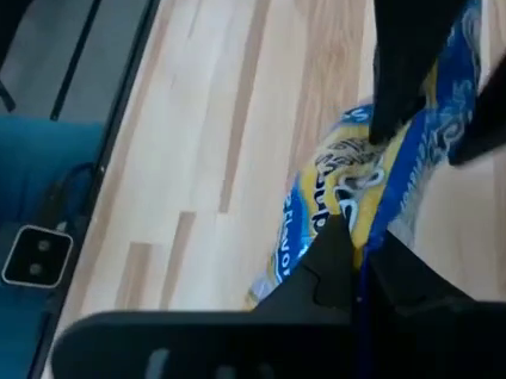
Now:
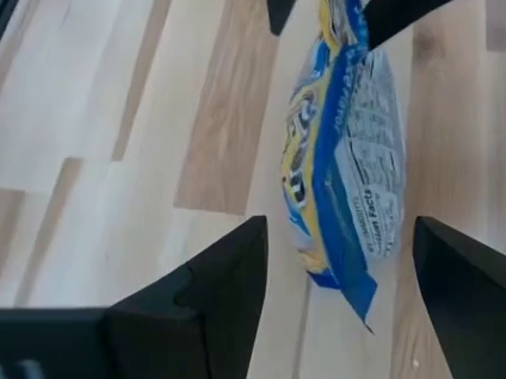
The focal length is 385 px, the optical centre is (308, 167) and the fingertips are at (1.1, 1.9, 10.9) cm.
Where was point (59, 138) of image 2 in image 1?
[174, 196]
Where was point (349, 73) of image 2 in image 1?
[423, 141]
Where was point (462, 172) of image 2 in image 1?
out of view
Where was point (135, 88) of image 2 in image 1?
[234, 145]
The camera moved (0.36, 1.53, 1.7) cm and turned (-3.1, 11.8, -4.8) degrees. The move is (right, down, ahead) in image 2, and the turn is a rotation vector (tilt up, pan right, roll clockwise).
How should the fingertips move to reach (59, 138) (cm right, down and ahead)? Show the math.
Same point in image 1: (174, 196)
Lens distortion: small
With the camera's turn undone = (174, 196) rotated by (3.1, -11.8, 4.8) degrees = (76, 161)
Disparity in y = 161 - 138 = 23 px
Pixels from centre = 161 - 167 = -6 px
Depth = (focal length × move down - pixels from centre × move ahead) / disparity = (385 × 1.53 - (-6) × 1.7) / 23 = (589.05 - (-10.2)) / 23 = 599.25 / 23 = 26.1 cm
Right of the camera ≈ -17.2 cm
Down from the camera ≈ -1.9 cm
From the fingertips = (right, down, depth) - fingertips = (-17.2, -1.9, 26.1) - (1.1, 1.9, 10.9) = (-18.3, -3.8, 15.2) cm
Between the fingers? no
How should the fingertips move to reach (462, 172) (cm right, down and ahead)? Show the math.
Same point in image 1: out of view, so can't triangulate
Depth by eye ≈ 21.2 cm
Right of the camera = (x - centre x) × depth / focal length = (462 - 308) × 21.2 / 385 = 8.5 cm
Down from the camera = (y - centre y) × depth / focal length = (172 - 167) × 21.2 / 385 = 0.3 cm
From the fingertips = (right, down, depth) - fingertips = (8.5, 0.3, 21.2) - (1.1, 1.9, 10.9) = (7.4, -1.6, 10.3) cm
Between the fingers? no
